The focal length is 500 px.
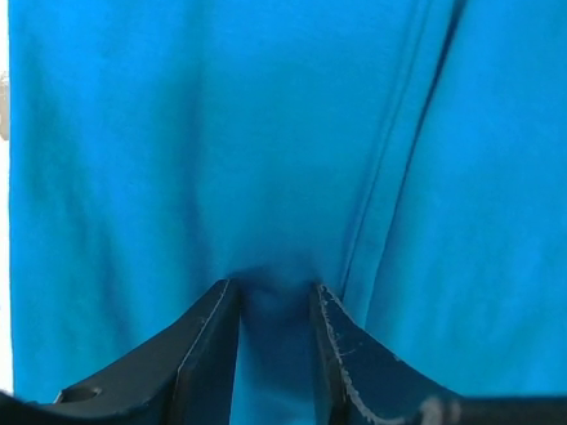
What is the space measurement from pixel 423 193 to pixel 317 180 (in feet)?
0.097

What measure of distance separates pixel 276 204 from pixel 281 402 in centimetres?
6.7

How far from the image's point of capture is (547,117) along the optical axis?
13.0cm

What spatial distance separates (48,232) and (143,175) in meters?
0.031

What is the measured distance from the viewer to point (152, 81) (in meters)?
0.130

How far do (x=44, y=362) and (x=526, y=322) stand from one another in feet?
0.477

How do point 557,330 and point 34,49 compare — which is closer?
point 34,49

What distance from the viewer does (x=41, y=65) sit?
12.9cm

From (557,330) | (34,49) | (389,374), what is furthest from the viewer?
(557,330)

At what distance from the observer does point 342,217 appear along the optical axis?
141mm

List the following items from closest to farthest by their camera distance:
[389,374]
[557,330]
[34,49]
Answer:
[389,374]
[34,49]
[557,330]

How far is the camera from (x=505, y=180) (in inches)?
5.33

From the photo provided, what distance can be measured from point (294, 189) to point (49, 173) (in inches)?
2.60

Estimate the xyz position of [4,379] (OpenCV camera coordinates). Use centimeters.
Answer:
(-9.1, 5.4, 16.6)

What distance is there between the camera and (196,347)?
0.309 feet

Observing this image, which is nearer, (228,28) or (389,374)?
(389,374)

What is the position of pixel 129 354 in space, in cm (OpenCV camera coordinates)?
(-2.8, 2.6, 9.2)

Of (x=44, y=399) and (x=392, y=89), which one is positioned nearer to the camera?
(x=392, y=89)

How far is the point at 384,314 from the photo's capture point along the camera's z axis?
14.9 centimetres

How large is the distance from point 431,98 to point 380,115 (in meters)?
0.014

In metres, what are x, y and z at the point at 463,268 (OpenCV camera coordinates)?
(0.052, 0.016, 0.144)

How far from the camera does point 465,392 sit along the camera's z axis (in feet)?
0.512

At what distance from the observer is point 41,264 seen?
14.3cm
